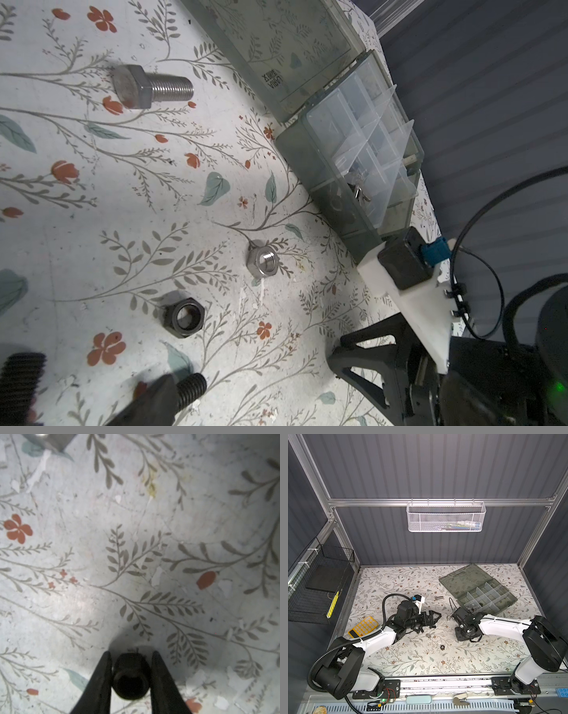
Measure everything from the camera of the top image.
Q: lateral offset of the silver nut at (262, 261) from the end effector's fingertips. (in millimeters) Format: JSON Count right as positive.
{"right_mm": -35}
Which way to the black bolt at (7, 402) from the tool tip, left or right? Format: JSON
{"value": "left"}
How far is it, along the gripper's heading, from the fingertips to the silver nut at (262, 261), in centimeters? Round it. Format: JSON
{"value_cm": 13}
